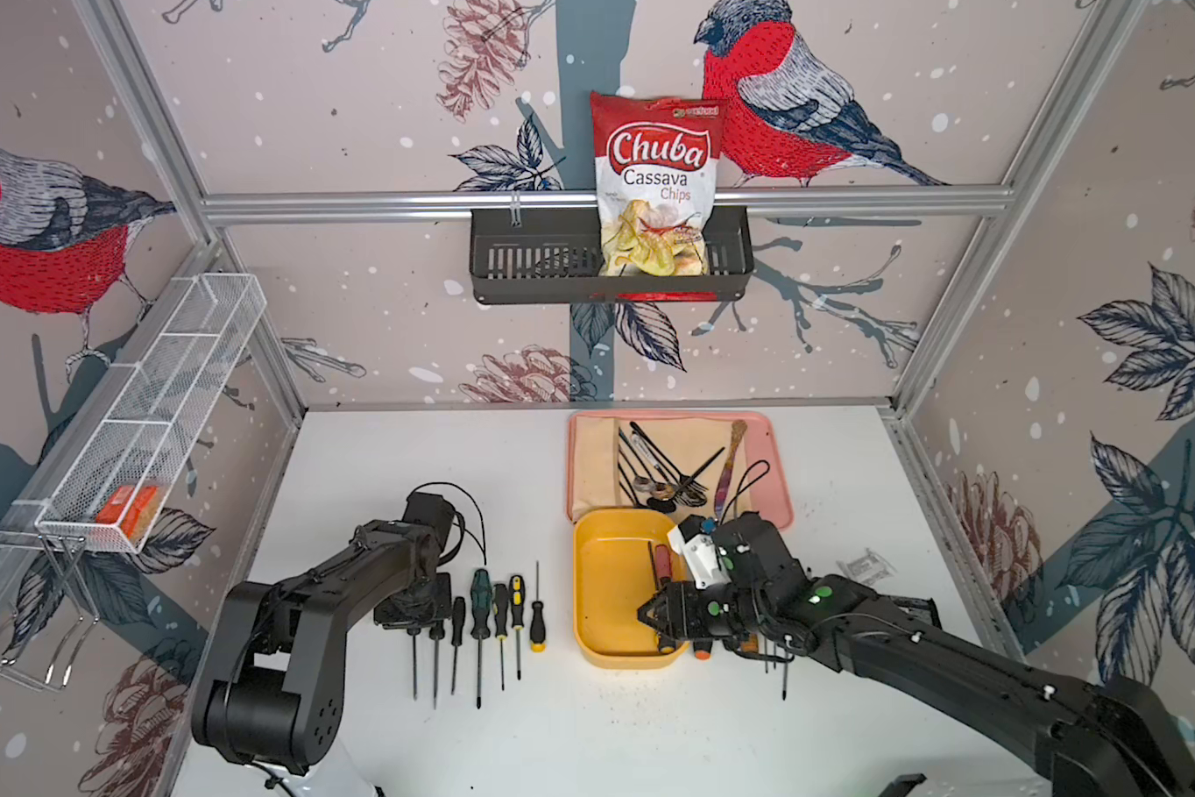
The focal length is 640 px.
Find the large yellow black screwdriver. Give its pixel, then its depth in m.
(519, 618), 0.943 m
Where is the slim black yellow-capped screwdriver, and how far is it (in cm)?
(539, 645), 90.6 cm
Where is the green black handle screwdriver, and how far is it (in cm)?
(480, 633), 91.8 cm
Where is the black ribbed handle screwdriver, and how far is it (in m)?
(456, 639), 0.924 m
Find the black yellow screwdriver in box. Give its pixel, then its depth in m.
(501, 629), 0.929 m
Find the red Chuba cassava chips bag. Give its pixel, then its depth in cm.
(664, 230), 86.9 cm
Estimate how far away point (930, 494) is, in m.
1.14
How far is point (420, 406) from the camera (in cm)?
126.6
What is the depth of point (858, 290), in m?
1.12
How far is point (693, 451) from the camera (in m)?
1.16
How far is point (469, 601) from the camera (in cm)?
95.8
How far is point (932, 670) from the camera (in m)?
0.51
